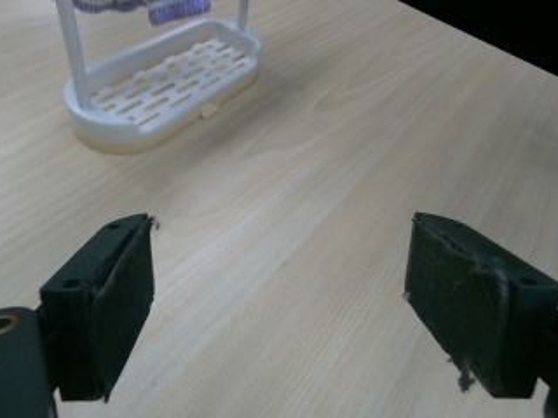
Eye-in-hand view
Does point <32, 249> or point <557, 145> sit farther from the camera? Reply in plain English. Answer: That would be point <557, 145>.
Does point <539, 312> or point <0, 26> sit farther from the camera? Reply in plain English. Answer: That would be point <0, 26>.
Does point <102, 335> or point <433, 148> sit farther from the camera? Reply in plain English. Answer: That would be point <433, 148>.
How far back from the lens is point <510, 366>? Reply in plain English. Answer: Somewhere near 71 mm.
